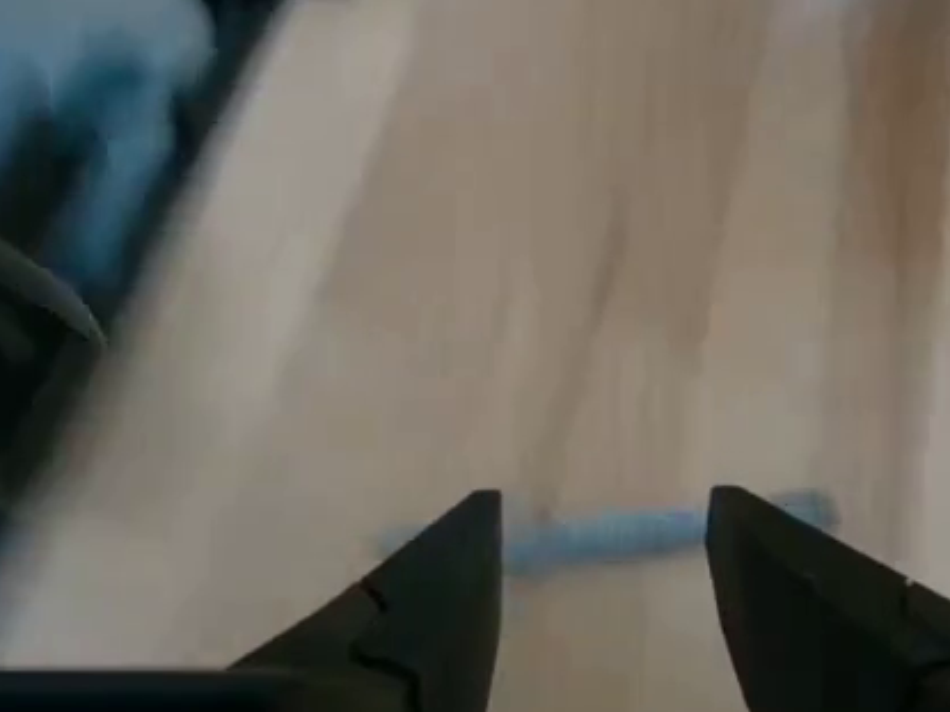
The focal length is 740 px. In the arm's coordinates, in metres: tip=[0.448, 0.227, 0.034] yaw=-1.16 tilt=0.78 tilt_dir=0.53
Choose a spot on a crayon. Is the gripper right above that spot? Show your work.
Crayon: at (632, 536)
Going straight down, the gripper lands at: (609, 566)
Offset right in the image ~ 0.005 m
Offset up in the image ~ 0.006 m
Image right, in the arm's axes = (cos(yaw), sin(yaw)) = (cos(-1.16), sin(-1.16)) = (0.399, -0.917)
Image up, in the arm's axes = (-sin(yaw), cos(yaw)) = (0.917, 0.399)
Move = offset right * image right + offset up * image up = 0.005 * (0.399, -0.917) + 0.006 * (0.917, 0.399) = (0.007, -0.002) m
Goal = tip + move = (0.448, 0.227) + (0.007, -0.002) = (0.455, 0.225) m
Distance to move = sqrt(0.007**2 + (-0.002)**2) = 0.007 m
Lined up (within 0.02 m)? 0.007 < 0.02, so yes
